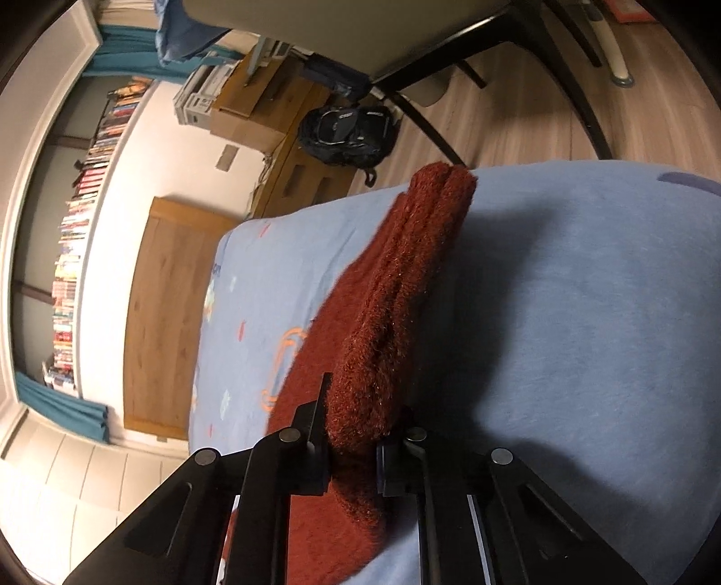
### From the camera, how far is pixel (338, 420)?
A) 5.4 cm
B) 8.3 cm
B

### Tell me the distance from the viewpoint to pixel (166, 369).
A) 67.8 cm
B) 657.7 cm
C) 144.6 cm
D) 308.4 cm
C

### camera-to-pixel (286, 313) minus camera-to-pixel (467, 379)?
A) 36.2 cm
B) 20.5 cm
B

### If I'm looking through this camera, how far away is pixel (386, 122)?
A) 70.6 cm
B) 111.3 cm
B

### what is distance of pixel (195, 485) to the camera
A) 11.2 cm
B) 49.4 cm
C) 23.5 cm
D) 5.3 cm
D

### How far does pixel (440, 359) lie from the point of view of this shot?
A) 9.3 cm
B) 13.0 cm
B

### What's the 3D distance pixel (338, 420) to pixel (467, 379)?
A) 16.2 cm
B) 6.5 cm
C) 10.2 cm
B

